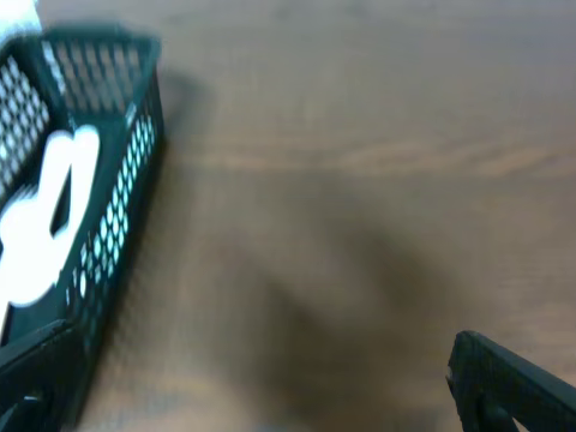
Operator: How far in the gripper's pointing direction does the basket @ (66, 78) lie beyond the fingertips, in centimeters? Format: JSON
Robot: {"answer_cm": 28.2}
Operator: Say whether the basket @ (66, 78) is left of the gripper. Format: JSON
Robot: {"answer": true}
